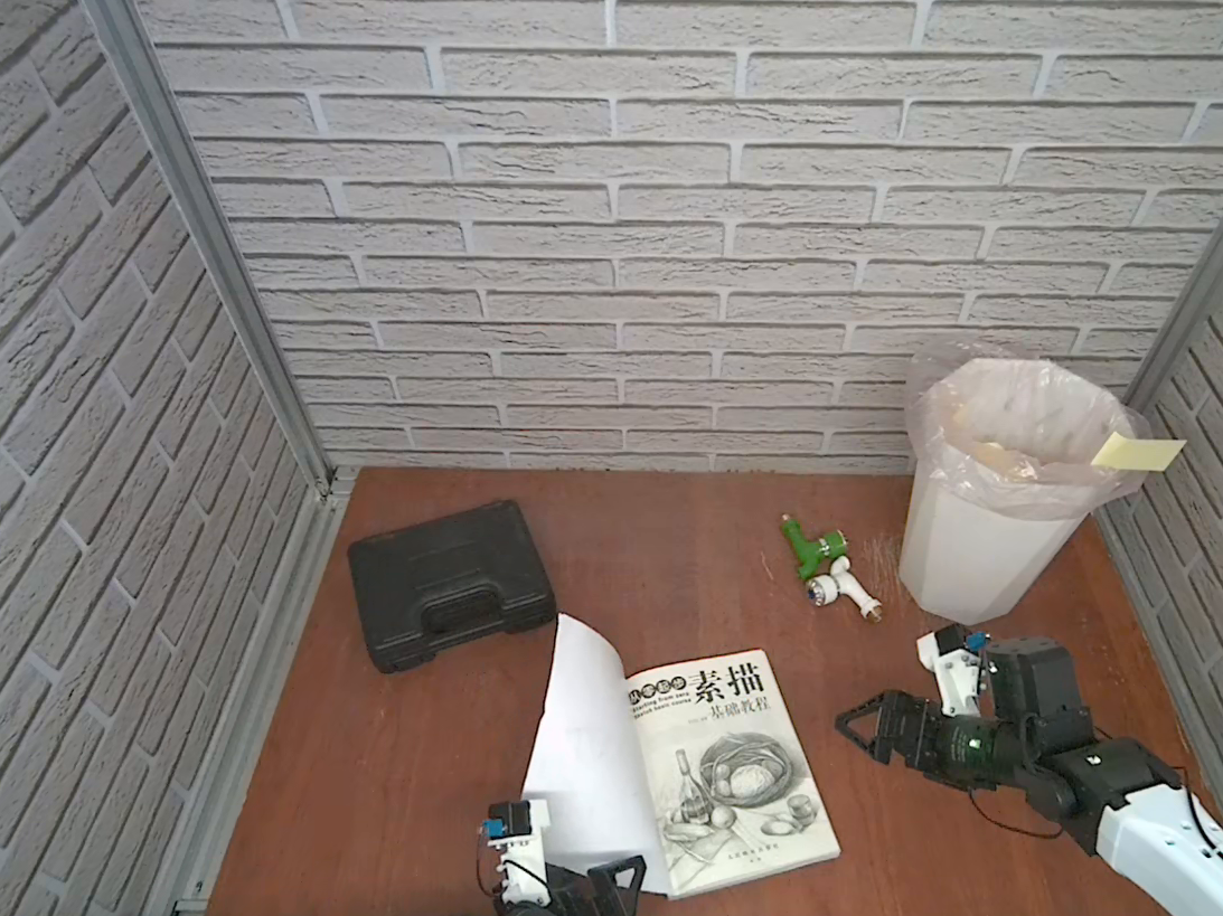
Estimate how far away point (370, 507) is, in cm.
119.8
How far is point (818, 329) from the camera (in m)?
1.071
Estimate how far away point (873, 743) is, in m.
0.736
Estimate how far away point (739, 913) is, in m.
0.839
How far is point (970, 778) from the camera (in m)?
0.717
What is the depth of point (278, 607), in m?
1.128
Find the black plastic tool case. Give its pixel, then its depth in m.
(425, 591), 1.021 m
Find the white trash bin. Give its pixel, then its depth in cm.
(1002, 489), 84.3 cm
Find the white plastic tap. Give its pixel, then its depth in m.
(840, 581), 1.083 m
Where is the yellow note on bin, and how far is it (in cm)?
(1122, 454), 87.8 cm
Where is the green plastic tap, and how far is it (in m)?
(816, 557), 1.117 m
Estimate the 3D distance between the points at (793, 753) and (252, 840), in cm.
60.7
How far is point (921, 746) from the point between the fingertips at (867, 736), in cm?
11.0
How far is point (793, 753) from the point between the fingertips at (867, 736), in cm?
12.3
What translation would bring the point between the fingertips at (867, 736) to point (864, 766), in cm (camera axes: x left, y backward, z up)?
-2.4, -11.2, -6.0
